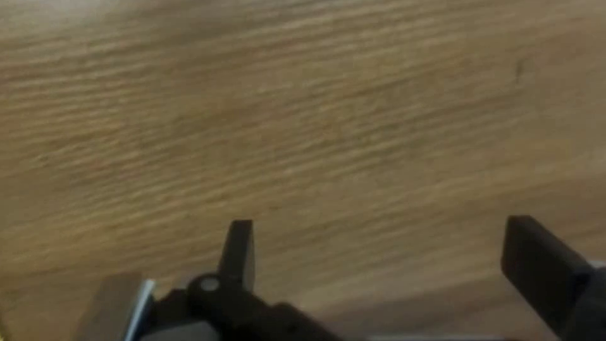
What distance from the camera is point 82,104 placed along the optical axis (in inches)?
7.35

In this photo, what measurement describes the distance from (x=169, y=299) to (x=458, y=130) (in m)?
0.145

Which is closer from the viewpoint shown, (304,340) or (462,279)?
(304,340)

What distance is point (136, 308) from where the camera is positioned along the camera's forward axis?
0.102 m

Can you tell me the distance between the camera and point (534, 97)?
0.675 feet

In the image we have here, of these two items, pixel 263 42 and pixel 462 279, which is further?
pixel 462 279

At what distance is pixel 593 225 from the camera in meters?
0.222

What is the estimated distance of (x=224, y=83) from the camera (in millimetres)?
191

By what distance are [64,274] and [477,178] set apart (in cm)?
18.6

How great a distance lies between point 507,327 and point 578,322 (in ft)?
0.501

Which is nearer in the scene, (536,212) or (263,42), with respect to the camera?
(263,42)

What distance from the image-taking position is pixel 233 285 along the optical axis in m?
0.113

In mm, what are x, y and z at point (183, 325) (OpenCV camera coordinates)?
(-27, 35, 103)

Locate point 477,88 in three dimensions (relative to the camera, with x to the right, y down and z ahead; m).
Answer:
(0.075, -0.035, 0.202)

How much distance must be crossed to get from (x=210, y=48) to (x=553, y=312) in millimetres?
150

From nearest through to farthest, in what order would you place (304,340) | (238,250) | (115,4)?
(304,340) < (238,250) < (115,4)

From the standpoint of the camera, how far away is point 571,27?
202 mm

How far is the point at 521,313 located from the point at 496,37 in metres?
0.133

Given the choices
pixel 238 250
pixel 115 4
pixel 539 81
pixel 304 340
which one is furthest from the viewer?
pixel 539 81

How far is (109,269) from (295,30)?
129 mm

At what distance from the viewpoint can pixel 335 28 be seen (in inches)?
7.54

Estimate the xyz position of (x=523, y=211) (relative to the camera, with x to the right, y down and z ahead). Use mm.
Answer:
(103, 19, 217)

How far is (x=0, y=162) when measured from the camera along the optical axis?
0.615 feet
